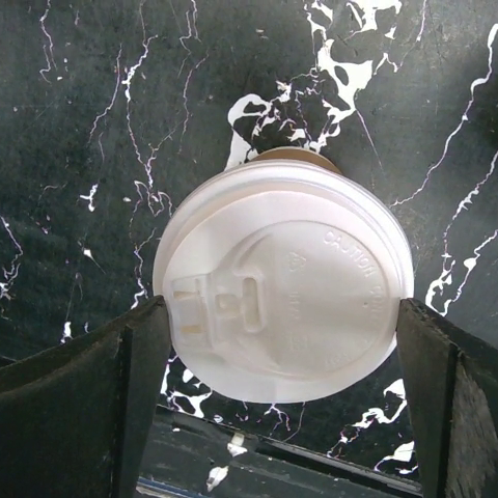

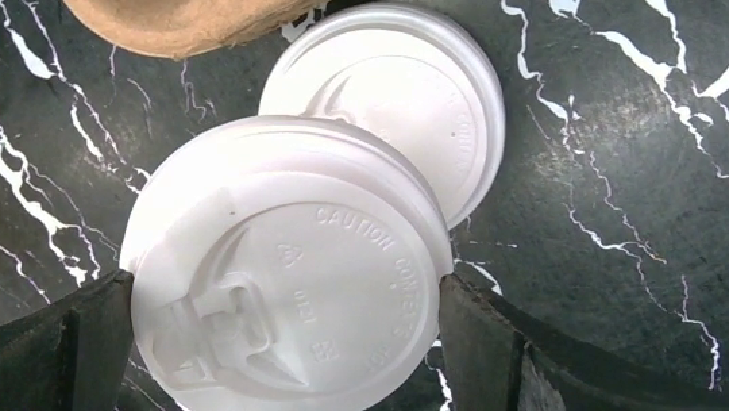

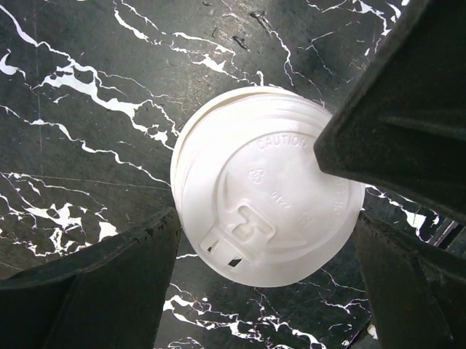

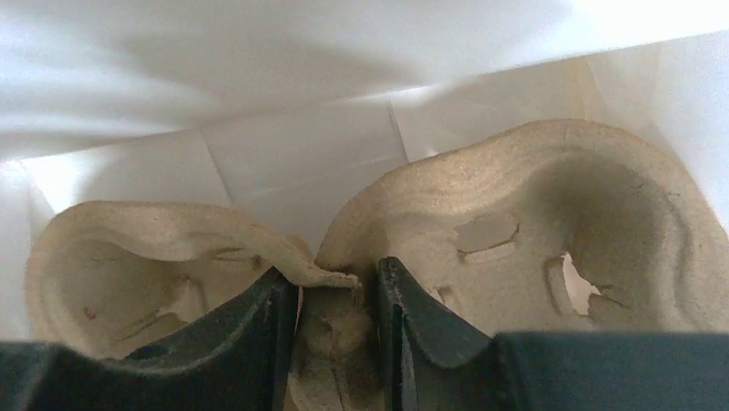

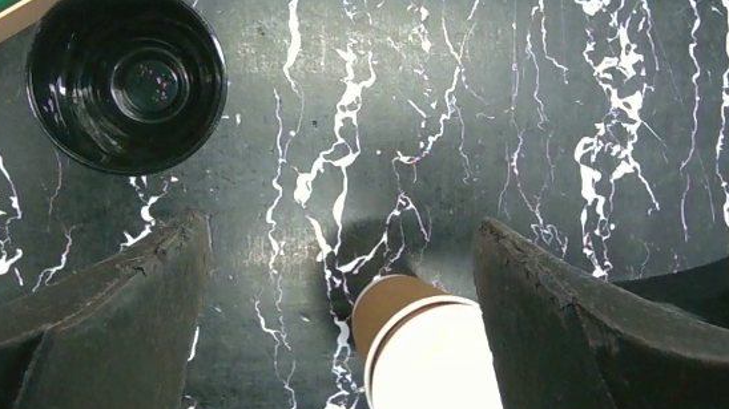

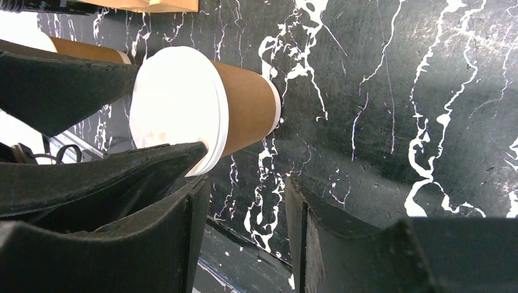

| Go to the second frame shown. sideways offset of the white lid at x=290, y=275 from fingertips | 2mm right |
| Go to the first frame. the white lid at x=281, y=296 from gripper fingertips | 9mm |
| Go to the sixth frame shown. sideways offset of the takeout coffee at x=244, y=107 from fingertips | 2mm left |
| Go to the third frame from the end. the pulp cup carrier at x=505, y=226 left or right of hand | Right |
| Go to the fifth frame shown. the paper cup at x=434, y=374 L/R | Right |
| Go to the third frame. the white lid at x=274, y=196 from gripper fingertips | 22mm |
